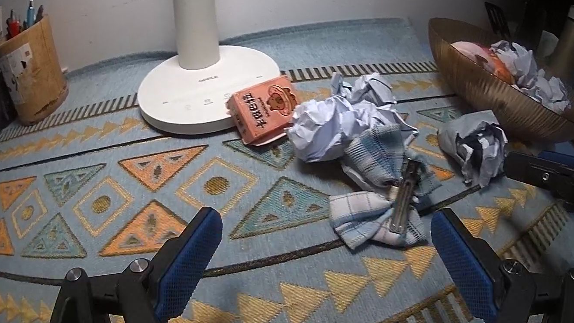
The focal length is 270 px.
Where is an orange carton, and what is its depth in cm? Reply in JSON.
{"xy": [261, 110], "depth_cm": 20.8}
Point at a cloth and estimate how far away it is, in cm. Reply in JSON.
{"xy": [374, 159], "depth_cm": 17.0}
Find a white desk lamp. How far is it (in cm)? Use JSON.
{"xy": [184, 96], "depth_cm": 22.7}
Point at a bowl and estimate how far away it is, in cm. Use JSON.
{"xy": [523, 118], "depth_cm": 20.3}
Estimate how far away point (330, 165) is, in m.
0.208
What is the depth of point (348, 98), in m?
0.248
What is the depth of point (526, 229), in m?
0.171
